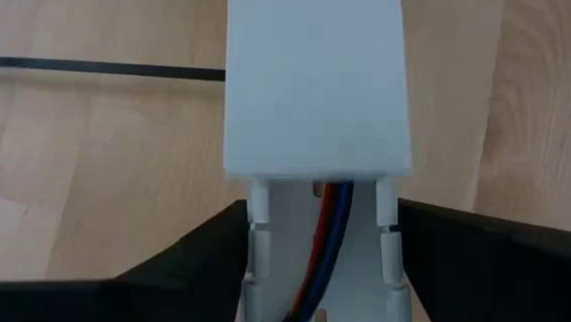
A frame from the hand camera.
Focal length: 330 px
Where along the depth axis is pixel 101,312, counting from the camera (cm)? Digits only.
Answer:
3.5
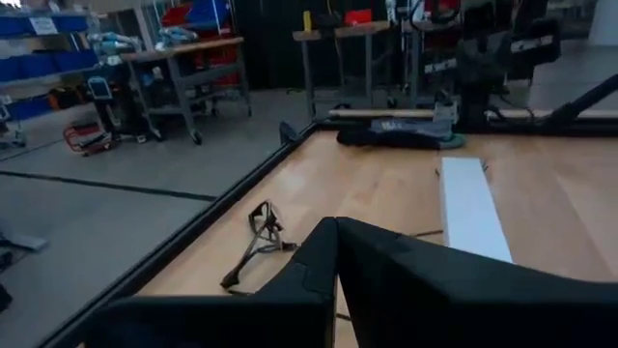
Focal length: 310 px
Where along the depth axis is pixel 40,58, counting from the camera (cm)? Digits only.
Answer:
426.4
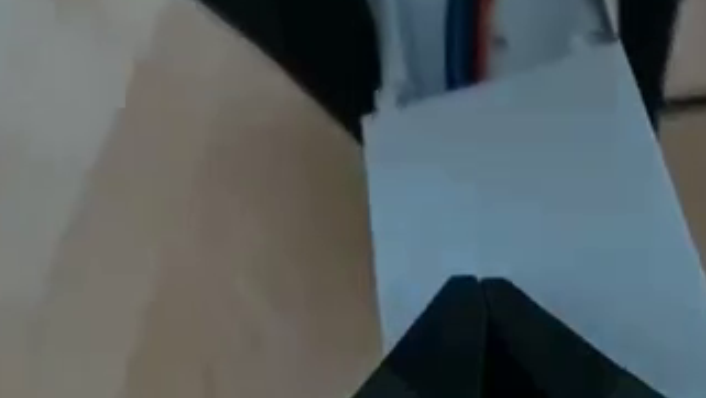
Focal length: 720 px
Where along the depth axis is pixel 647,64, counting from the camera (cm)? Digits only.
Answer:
12.8
